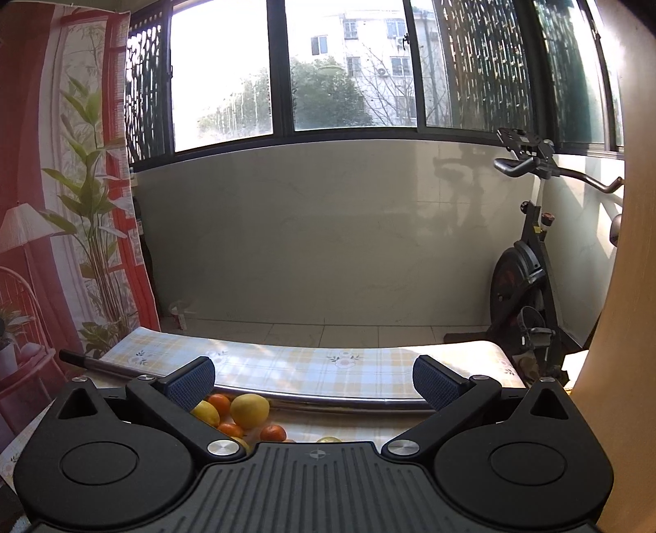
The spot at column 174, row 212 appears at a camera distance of 1.65 metres.
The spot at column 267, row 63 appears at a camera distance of 1.38 metres.
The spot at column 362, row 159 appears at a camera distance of 1.37 metres.
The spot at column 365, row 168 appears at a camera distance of 1.39 metres.
